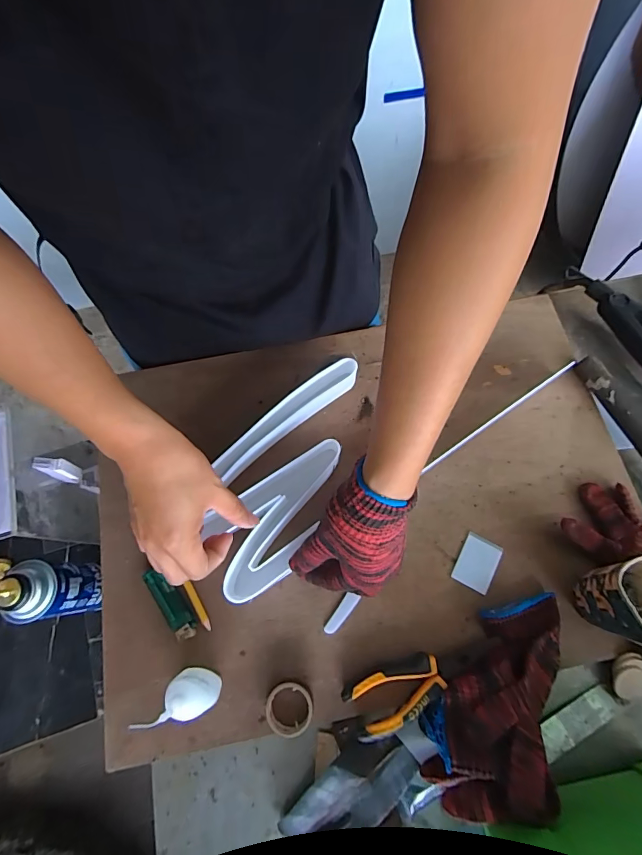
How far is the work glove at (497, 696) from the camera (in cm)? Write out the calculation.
Opposite edges: (490, 610), (488, 823)
Real size ≈ 19.5 cm
Size in the image = √((490 − 488)² + (823 − 610)²) = 213 px
Focal length ≈ 410 px
Distance from the camera = focal length × real size ÷ size in the image = 410 × 19.5 ÷ 213 = 37.5 cm
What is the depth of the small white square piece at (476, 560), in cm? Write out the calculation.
Opposite edges: (487, 541), (466, 587)
Real size ≈ 5.5 cm
Size in the image = √((487 − 466)² + (587 − 541)²) = 51 px
Distance from the camera = focal length × real size ÷ size in the image = 410 × 5.5 ÷ 51 = 44.2 cm
